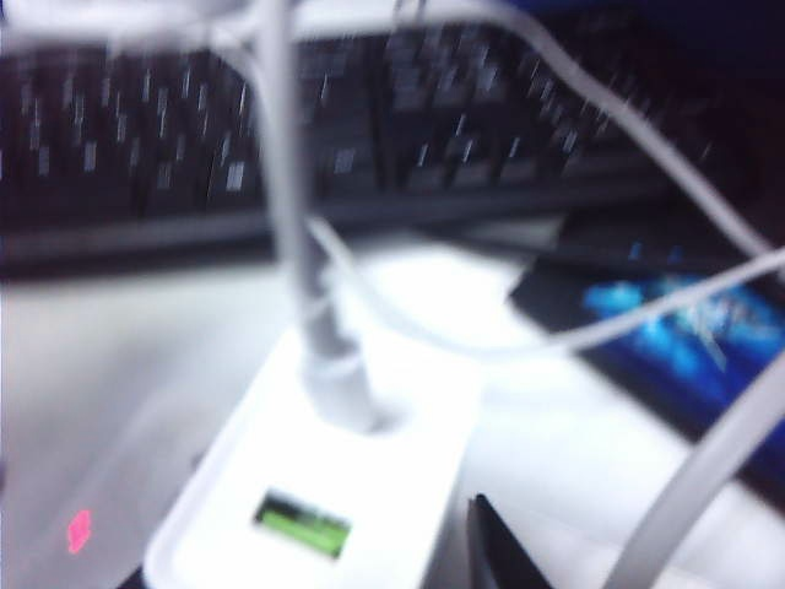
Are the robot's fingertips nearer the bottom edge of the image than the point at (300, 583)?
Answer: No.
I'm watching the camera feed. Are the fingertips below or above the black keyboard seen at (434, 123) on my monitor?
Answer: The fingertips appear below the black keyboard seen at (434, 123) in the shot.
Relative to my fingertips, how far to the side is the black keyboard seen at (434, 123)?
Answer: It's 2.0 cm to the right.
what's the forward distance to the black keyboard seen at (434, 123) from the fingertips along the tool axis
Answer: Approximately 18.5 cm.
